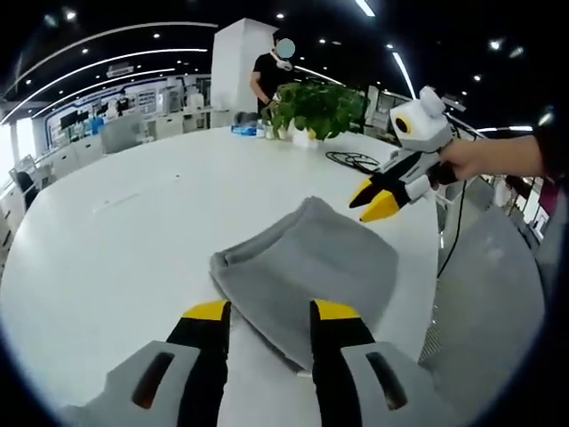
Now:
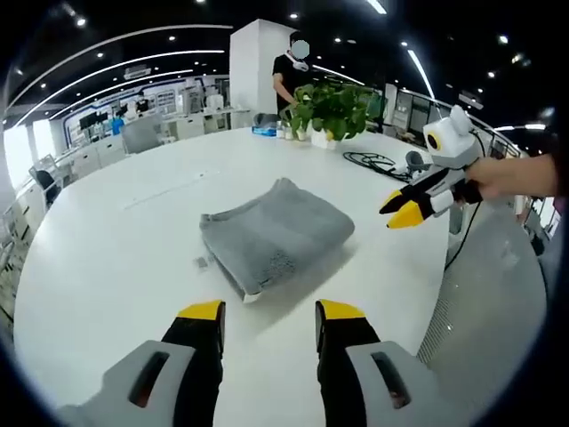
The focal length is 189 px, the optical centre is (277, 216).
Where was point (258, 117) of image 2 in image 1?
[238, 116]
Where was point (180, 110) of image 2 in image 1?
[160, 110]
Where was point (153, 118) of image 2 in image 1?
[132, 118]
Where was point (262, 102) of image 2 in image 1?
[242, 102]
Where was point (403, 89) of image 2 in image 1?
[384, 91]
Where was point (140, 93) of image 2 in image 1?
[122, 92]
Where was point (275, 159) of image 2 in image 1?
[255, 159]
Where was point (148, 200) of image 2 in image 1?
[121, 204]
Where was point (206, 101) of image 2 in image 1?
[186, 101]
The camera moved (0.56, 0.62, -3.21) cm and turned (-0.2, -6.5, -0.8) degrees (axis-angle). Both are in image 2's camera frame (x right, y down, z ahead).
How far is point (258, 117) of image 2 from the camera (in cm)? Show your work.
In image 1: (238, 116)
Lens distortion: too large to triangulate
Depth ≈ 93.3 cm
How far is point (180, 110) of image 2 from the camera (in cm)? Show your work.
In image 1: (160, 110)
Lens distortion: too large to triangulate
Depth ≈ 281.7 cm
